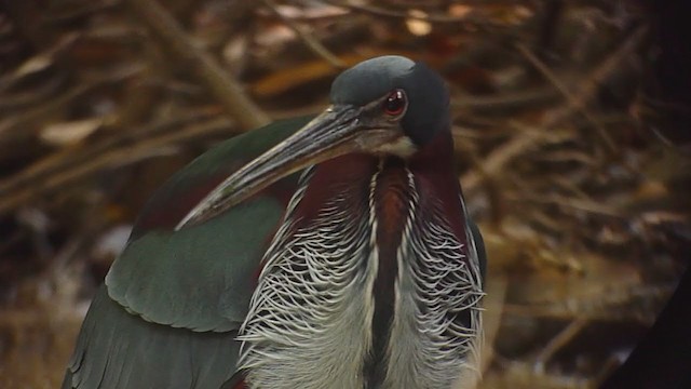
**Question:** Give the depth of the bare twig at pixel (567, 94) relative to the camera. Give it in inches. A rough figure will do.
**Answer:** 47 in from the camera.

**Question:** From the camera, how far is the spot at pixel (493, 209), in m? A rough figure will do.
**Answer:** That's 1.15 m.

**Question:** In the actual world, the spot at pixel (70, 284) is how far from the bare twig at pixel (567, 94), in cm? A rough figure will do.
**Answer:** Somewhere around 40 cm.

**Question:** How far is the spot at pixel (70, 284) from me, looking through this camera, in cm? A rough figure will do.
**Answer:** It's about 112 cm away.

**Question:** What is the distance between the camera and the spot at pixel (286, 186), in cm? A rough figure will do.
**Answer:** I'd say 105 cm.

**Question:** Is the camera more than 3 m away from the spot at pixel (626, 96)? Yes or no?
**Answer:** no

